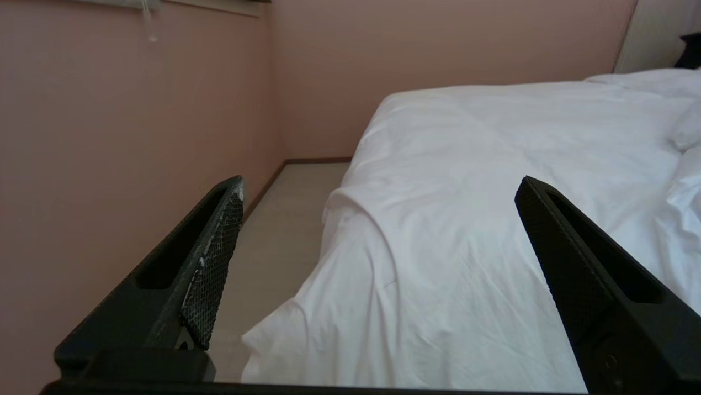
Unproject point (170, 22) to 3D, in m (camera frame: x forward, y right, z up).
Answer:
(1.348, -0.678, 0.655)

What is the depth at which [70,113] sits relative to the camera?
0.902 m

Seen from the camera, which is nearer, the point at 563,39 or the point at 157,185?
the point at 157,185

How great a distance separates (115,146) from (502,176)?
3.471 feet

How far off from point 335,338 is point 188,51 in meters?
1.381

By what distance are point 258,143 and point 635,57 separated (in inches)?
99.12

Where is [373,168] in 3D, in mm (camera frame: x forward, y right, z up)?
(867, 54, 69)

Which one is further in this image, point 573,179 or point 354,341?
point 573,179

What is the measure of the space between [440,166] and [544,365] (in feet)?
1.462

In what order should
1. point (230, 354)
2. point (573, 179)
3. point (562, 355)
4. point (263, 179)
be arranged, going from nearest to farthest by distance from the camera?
point (562, 355) < point (573, 179) < point (230, 354) < point (263, 179)

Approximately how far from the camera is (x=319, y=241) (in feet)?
5.778

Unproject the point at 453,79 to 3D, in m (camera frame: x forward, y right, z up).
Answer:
(2.527, 0.717, 0.824)

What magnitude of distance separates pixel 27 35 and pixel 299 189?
5.462 feet

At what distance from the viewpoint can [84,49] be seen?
95.0 centimetres

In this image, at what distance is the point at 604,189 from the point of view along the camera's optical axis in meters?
0.648

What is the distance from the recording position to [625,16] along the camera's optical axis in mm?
2312

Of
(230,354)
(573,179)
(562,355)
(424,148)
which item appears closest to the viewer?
(562,355)

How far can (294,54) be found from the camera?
98.20 inches

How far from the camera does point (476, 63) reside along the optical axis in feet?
8.133

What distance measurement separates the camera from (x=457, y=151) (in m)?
0.882

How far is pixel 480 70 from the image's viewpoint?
249.8 cm

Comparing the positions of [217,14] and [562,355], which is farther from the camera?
[217,14]

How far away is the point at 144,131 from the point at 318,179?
4.622 ft
